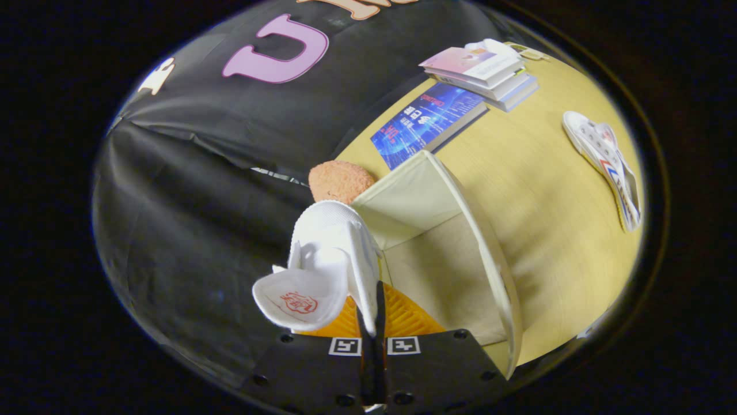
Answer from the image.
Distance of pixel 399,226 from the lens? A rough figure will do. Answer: 11 in
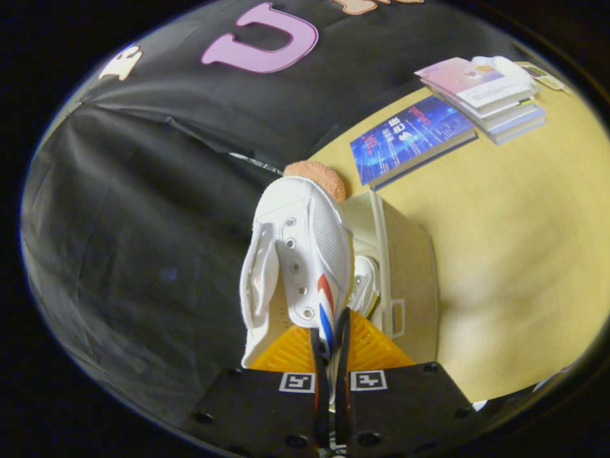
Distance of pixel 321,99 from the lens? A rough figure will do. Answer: 22 in
